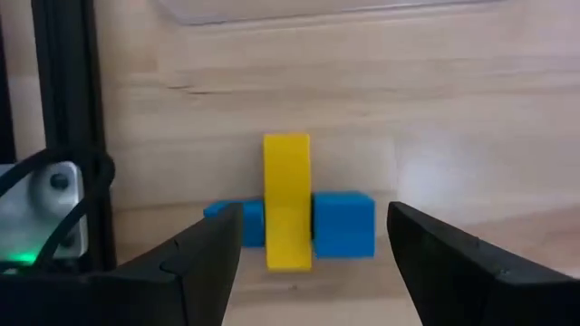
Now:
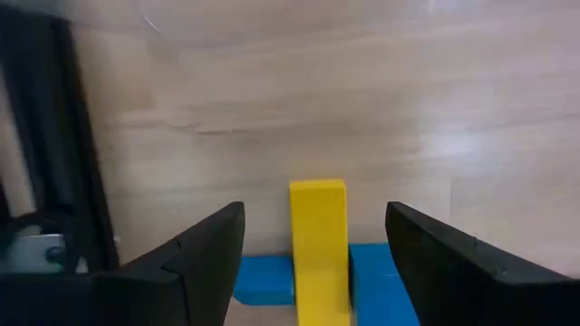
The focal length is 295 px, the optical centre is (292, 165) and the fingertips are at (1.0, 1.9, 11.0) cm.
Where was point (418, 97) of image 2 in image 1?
[378, 71]
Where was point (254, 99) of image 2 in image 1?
[240, 67]
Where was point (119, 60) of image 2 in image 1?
[131, 30]
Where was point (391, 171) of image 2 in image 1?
[348, 129]
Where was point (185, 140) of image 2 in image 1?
[179, 99]
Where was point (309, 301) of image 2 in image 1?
[276, 234]
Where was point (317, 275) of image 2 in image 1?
[284, 216]
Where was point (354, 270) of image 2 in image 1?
[316, 212]
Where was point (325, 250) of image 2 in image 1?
[292, 195]
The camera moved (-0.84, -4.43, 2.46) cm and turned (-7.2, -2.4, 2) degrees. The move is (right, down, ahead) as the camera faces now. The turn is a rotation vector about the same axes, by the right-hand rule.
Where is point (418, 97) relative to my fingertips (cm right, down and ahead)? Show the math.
Match in image 1: (378, 71)
Lens distortion: small
Corrected for the turn = (378, 71) rotated by (7.2, 2.4, -2) degrees = (392, 23)
Parallax in y = 23 - 97 = -74 px
Pixels from centre = 23 - 165 = -142 px
Depth = (focal length × move down - pixels from centre × move ahead) / parallax = (295 × (-4.43) - (-142) × 2.46) / (-74) = (-1306.85 - (-349.32)) / (-74) = -957.53 / (-74) = 12.9 cm
Right of the camera = (x - centre x) × depth / focal length = (418 - 292) × 12.9 / 295 = 5.5 cm
Down from the camera = (y - centre y) × depth / focal length = (97 - 165) × 12.9 / 295 = -3.0 cm
Offset = (right, down, depth) - fingertips = (5.5, -3.0, 12.9) - (1.0, 1.9, 11.0) = (4.5, -4.9, 1.9) cm
Is that point where the fingertips would close? no
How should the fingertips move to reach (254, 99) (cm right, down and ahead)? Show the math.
Match in image 1: (240, 67)
Lens distortion: small
Corrected for the turn = (240, 67) rotated by (7.2, 2.4, -2) degrees = (246, 26)
Parallax in y = 26 - 99 = -73 px
Pixels from centre = 26 - 165 = -139 px
Depth = (focal length × move down - pixels from centre × move ahead) / parallax = (295 × (-4.43) - (-139) × 2.46) / (-73) = (-1306.85 - (-341.94)) / (-73) = -964.91 / (-73) = 13.2 cm
Right of the camera = (x - centre x) × depth / focal length = (254 - 292) × 13.2 / 295 = -1.7 cm
Down from the camera = (y - centre y) × depth / focal length = (99 - 165) × 13.2 / 295 = -3.0 cm
Offset = (right, down, depth) - fingertips = (-1.7, -3.0, 13.2) - (1.0, 1.9, 11.0) = (-2.7, -4.9, 2.2) cm
Is that point where the fingertips would close? no
